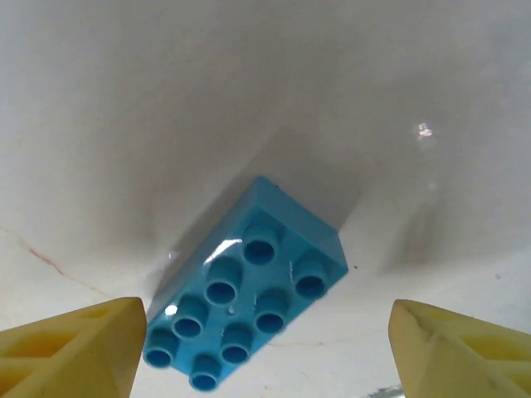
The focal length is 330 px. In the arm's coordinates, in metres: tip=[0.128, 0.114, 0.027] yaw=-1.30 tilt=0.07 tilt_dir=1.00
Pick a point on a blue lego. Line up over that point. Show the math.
Blue lego: pixel (248, 303)
Where the gripper would land: (268, 315)
Gap right in the image ≈ -0.006 m
Gap up in the image ≈ 0.006 m
Image right, in the arm's axes = (cos(yaw), sin(yaw)) = (cos(-1.30), sin(-1.30)) = (0.267, -0.964)
Image up, in the arm's axes = (-sin(yaw), cos(yaw)) = (0.964, 0.267)
Move = gap right × image right + gap up × image up = -0.006 × (0.267, -0.964) + 0.006 × (0.964, 0.267) = (0.004, 0.007) m
Goal = tip + move = (0.128, 0.114) + (0.004, 0.007) = (0.132, 0.121) m
Distance to move = √(0.004² + 0.007²) = 0.008 m
Lined up already (within 0.02 m)? 0.008 < 0.02, so yes
